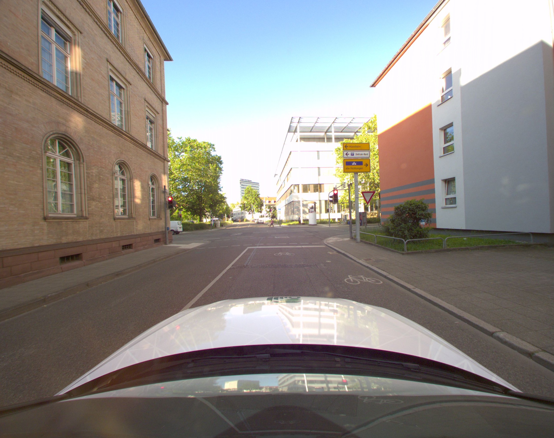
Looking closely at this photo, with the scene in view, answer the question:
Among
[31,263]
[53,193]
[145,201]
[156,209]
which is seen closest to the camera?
[31,263]

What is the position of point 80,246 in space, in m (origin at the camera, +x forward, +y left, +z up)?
(7.44, 7.20, -1.02)

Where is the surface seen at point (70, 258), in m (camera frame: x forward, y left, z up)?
(7.41, 7.53, -1.44)

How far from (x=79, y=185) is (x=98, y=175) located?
98cm

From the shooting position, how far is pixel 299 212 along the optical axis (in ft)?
155

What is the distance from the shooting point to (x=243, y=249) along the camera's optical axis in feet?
35.3

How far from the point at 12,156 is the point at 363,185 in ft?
140

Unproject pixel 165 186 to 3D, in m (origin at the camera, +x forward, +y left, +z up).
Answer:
(14.19, 7.91, 2.12)

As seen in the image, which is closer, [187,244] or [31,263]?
[31,263]

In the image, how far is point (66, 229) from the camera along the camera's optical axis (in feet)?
23.2

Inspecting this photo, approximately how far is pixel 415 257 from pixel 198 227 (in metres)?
34.0

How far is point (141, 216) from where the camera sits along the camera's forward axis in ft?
38.0

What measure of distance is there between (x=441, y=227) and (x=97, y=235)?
16.7 meters

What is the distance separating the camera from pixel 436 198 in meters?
11.7

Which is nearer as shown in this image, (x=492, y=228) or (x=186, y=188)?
(x=492, y=228)

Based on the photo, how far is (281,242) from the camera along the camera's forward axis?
1323cm

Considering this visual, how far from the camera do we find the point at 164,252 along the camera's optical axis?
1045 centimetres

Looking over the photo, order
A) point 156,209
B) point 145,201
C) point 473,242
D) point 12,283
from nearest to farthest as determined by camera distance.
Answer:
1. point 12,283
2. point 473,242
3. point 145,201
4. point 156,209

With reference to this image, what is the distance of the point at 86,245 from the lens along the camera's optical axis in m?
7.78

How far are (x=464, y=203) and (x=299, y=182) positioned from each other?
3814 cm

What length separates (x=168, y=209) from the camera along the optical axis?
1402 cm

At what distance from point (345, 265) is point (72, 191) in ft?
33.7

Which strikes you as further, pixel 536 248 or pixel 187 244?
pixel 187 244
